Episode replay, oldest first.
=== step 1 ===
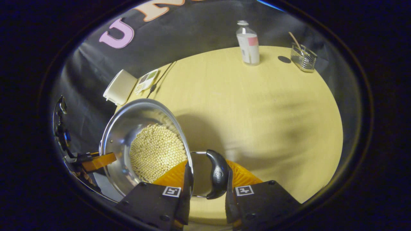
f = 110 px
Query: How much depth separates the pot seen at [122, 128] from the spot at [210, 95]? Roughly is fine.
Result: 10 centimeters.
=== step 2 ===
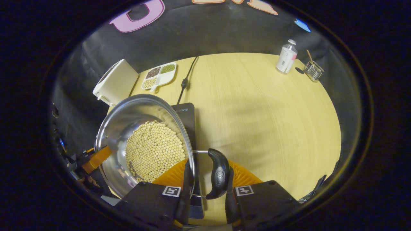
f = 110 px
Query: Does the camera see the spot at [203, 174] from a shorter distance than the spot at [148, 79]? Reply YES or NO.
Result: YES.
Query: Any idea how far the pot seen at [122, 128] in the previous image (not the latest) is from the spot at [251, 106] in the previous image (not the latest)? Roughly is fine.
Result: 33 centimeters.
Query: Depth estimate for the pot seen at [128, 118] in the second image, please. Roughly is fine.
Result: 20 centimeters.
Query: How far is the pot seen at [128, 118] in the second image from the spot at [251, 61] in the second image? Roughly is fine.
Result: 50 centimeters.
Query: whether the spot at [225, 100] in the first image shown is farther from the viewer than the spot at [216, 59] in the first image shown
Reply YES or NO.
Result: NO.
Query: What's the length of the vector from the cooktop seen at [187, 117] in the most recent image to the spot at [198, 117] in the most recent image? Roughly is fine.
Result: 6 centimeters.
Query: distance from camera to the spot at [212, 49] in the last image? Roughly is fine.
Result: 38 centimeters.
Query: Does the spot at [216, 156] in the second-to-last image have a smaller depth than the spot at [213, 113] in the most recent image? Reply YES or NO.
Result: YES.
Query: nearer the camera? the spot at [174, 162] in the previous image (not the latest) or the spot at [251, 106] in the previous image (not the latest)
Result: The spot at [174, 162] in the previous image (not the latest).
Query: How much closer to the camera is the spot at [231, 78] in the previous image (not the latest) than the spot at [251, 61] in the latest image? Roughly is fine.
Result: 6 centimeters.
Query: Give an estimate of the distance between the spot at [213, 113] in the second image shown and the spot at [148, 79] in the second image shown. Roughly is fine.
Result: 33 centimeters.
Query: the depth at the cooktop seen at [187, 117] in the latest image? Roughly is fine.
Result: 22 centimeters.
